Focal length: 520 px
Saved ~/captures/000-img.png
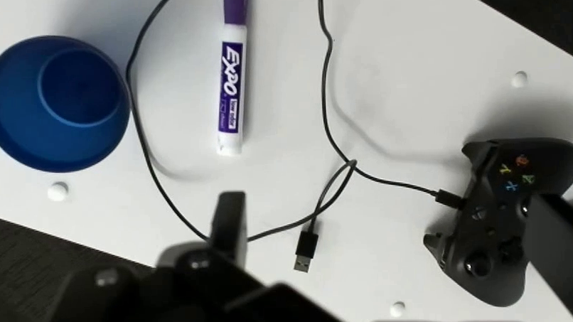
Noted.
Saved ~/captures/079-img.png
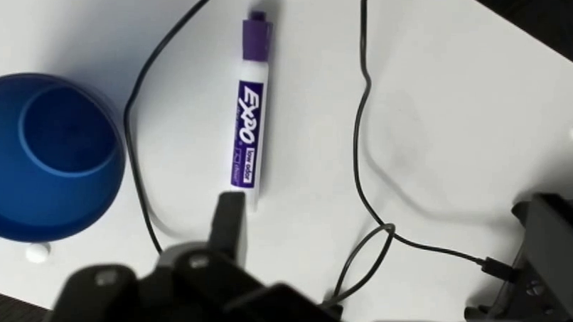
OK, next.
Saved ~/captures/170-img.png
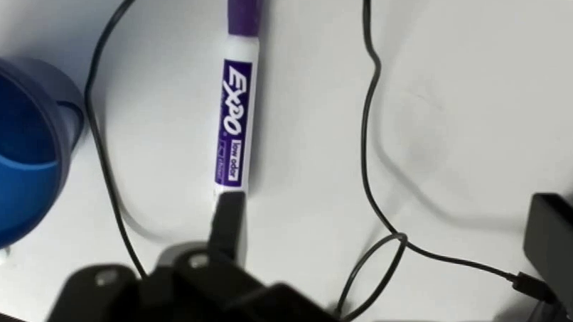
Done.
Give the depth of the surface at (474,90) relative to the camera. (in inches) Around 11.5 in.
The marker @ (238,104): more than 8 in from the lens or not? yes
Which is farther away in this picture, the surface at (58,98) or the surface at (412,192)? The surface at (412,192) is the more distant one.
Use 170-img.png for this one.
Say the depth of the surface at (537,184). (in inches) Somewhere near 12.3 in.
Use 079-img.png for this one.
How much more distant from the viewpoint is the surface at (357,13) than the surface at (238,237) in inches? Roughly 7.9 in farther from the camera.
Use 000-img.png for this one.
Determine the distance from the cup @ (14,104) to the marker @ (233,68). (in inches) roughly 5.6 in
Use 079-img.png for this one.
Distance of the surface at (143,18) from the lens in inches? Approximately 12.1 in.
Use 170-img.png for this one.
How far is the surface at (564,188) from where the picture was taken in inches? Roughly 12.4 in.
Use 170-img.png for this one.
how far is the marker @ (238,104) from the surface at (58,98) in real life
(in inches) roughly 3.4 in
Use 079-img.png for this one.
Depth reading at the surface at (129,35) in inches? About 12.1 in from the camera.
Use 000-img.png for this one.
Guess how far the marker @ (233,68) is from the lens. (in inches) Close to 14.7 in.
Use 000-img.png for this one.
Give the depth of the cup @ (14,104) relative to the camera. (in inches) The cup @ (14,104) sits about 12.0 in away.
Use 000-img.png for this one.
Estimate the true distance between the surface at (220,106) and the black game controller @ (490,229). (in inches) It comes to 9.4 in.
